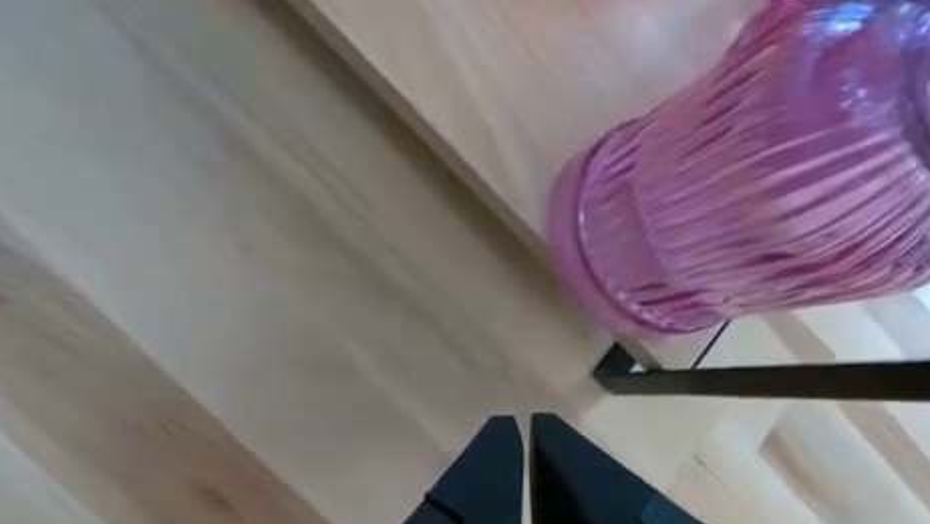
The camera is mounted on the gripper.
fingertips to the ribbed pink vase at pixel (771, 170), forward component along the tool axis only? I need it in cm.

Approximately 3.9cm

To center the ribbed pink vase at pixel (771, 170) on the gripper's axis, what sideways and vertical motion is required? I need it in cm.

Right 5.2cm / up 4.0cm

